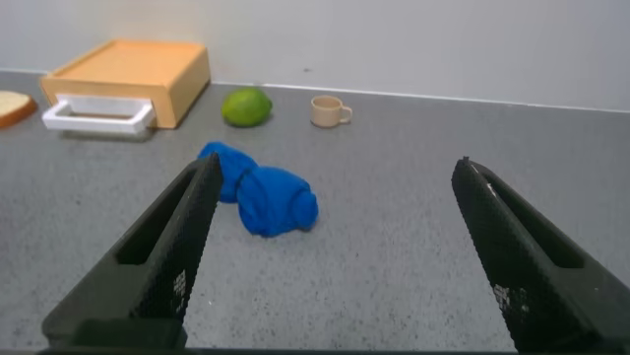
Need depth of pixel column 412, row 60 from the camera. Its depth is about 65.8 cm.
Using depth, how far is pixel column 283, row 274 from pixel column 272, row 35? Around 50.0 cm, point to point.
Pixel column 481, row 294 is less than 50 cm from camera, true? yes
How much farther than pixel column 283, row 274 is pixel column 314, row 228 from the camera? The gap is 5.1 cm.
Can you tell how far pixel column 281, row 194 is from the camera? I'd say 35.7 cm.
I'd like the distance from the camera to pixel column 272, row 35. It's about 64.0 cm away.
